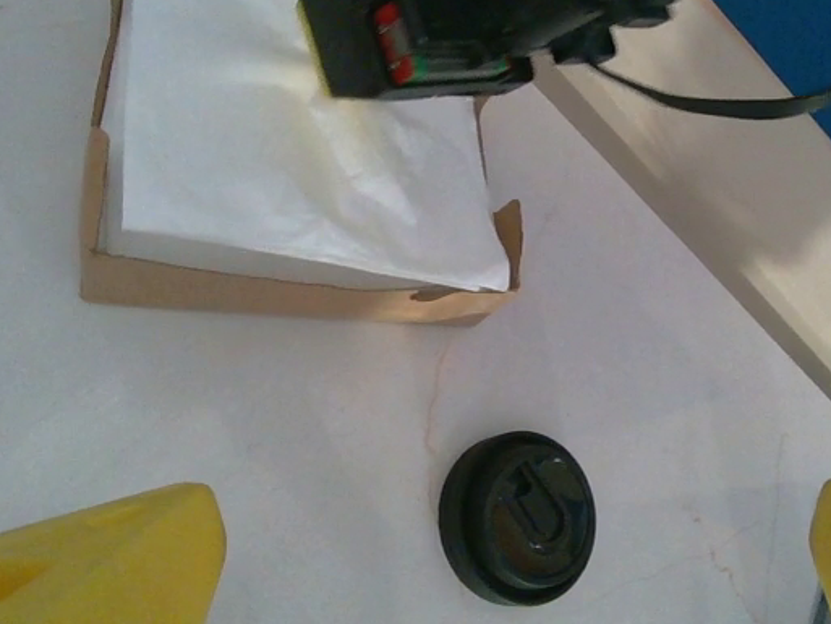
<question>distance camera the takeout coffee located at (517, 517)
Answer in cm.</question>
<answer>Approx. 32.6cm</answer>
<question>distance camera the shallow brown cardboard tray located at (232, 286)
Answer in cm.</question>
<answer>Approx. 28.6cm</answer>
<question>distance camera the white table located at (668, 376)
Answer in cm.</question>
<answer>Approx. 45.3cm</answer>
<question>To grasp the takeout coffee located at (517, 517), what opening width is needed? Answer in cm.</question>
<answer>Approx. 8.6cm</answer>
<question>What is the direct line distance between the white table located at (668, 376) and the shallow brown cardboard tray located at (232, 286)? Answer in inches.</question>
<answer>Approx. 11.8in</answer>
